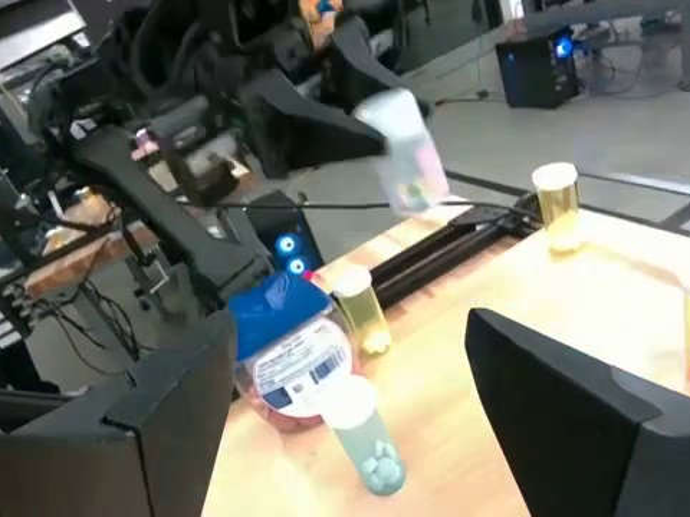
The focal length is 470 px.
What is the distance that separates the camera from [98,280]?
1.449 meters

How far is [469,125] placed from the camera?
3.580 m

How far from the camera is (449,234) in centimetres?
68.1

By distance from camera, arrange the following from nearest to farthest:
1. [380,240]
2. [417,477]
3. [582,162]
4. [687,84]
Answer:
[417,477], [380,240], [582,162], [687,84]

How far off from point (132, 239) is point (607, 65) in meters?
3.376

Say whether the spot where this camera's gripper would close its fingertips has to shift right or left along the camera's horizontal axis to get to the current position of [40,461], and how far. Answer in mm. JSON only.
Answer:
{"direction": "left", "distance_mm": 30}

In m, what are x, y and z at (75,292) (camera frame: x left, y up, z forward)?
(0.843, -0.105, 1.405)

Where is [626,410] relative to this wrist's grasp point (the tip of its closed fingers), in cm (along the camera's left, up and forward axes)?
(-3.4, -0.3, -4.4)

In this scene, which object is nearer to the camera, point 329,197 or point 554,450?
point 554,450

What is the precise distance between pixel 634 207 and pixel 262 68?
2179mm

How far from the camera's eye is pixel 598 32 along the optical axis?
10.542 feet

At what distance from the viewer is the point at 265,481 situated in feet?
0.869

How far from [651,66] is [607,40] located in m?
0.330

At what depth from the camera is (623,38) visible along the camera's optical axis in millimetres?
3092

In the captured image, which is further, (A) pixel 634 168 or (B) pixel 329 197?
(B) pixel 329 197

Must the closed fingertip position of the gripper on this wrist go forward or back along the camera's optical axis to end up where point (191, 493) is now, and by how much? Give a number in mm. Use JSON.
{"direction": "back", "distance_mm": 33}

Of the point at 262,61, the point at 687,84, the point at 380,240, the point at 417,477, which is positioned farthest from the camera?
the point at 687,84

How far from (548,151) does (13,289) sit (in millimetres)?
2704

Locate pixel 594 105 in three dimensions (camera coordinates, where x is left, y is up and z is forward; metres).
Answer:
(-1.590, 0.979, 3.049)

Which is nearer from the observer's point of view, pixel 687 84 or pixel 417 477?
pixel 417 477

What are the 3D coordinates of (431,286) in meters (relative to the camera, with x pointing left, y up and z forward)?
(-0.112, -0.036, 0.615)

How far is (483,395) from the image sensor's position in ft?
0.331

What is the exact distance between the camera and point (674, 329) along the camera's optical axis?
25.7 cm

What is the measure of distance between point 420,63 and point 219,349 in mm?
5369

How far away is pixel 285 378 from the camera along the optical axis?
265mm

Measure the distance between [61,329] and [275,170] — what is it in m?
1.575

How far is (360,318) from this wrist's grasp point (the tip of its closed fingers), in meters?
0.207
